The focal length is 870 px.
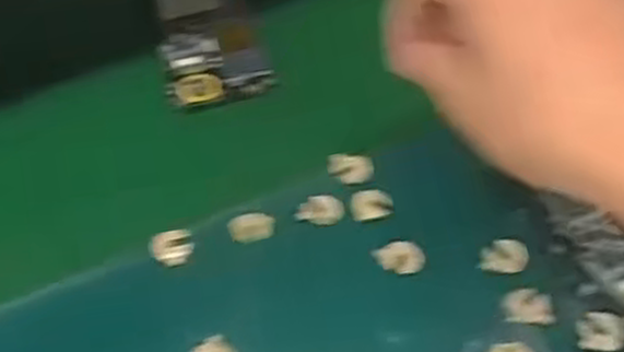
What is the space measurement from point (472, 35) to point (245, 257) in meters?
0.186

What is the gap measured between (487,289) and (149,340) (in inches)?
6.68

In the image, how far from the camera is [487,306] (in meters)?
0.443

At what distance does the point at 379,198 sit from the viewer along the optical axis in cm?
47.6

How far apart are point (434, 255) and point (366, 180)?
0.054m

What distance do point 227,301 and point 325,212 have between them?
0.231 ft

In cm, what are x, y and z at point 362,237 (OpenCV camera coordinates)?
(2.6, 3.2, 46.4)

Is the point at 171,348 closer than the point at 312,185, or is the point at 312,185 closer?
the point at 171,348

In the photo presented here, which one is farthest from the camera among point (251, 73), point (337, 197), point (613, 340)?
point (251, 73)

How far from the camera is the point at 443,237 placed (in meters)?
0.468

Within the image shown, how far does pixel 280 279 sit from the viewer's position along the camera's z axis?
450 millimetres

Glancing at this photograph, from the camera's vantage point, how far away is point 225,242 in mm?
458

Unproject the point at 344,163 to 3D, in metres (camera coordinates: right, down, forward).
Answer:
(0.018, -0.007, 0.487)

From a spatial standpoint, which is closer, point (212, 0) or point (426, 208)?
point (426, 208)

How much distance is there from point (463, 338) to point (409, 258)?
4.7 cm

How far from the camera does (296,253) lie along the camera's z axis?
1.498 feet

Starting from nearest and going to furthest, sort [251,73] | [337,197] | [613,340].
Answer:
[613,340], [337,197], [251,73]

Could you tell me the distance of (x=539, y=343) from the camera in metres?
0.428

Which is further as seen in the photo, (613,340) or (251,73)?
(251,73)

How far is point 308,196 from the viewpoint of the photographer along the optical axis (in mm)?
475

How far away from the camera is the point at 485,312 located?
441 millimetres

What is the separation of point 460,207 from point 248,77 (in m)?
0.154

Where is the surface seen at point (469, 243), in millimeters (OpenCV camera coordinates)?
(81, 34, 466)
